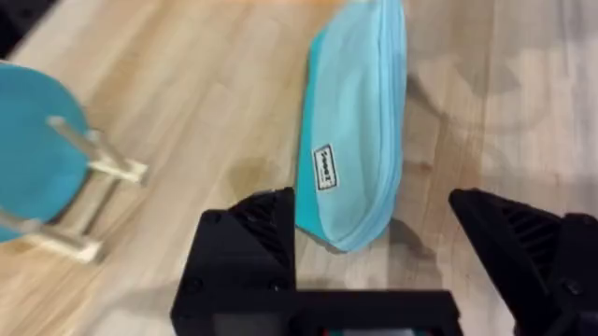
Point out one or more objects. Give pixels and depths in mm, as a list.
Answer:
- small white label (324, 168): 233 mm

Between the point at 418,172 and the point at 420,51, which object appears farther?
the point at 420,51

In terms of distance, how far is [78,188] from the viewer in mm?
274

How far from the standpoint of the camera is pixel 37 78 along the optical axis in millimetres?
211

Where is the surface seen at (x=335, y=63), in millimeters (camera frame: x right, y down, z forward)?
(31, -84, 265)

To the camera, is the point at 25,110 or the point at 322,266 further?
the point at 322,266

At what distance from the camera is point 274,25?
366mm

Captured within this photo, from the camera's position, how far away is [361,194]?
0.669 ft

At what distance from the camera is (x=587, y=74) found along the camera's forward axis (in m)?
0.39

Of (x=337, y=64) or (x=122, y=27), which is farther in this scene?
(x=122, y=27)

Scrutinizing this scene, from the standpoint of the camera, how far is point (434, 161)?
1.050 feet

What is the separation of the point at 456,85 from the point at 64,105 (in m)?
0.35

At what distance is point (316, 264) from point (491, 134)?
0.22 metres

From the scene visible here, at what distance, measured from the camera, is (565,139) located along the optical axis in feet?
1.14

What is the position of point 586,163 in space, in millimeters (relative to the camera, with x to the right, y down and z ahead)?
(287, -8, 337)

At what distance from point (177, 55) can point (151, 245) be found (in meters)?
0.19

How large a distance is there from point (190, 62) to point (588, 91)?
43.0 cm

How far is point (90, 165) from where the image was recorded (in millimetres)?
270
